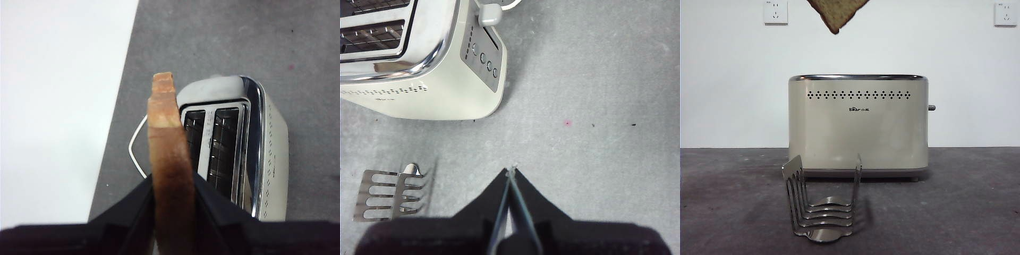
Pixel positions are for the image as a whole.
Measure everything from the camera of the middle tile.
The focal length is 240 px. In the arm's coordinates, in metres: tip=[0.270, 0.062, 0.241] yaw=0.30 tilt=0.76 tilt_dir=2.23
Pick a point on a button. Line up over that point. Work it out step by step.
Button: pixel (475, 49)
Going straight down, the gripper lands at: (564, 195)
Gap right in the image ~ -0.080 m
Gap up in the image ~ 0.164 m
Image right, in the arm's axes = (cos(yaw), sin(yaw)) = (cos(0.30), sin(0.30)) = (0.955, 0.296)
Image up, in the arm's axes = (-sin(yaw), cos(yaw)) = (-0.296, 0.955)
Move = gap right * image right + gap up * image up = -0.080 * (0.955, 0.296) + 0.164 * (-0.296, 0.955) = (-0.125, 0.133) m
Goal = tip + move = (0.270, 0.062) + (-0.125, 0.133) = (0.145, 0.195) m
Distance to move = sqrt((-0.125)**2 + 0.133**2) = 0.183 m
Lined up before moving (within 0.02 m)? 0.183 >= 0.02, so no
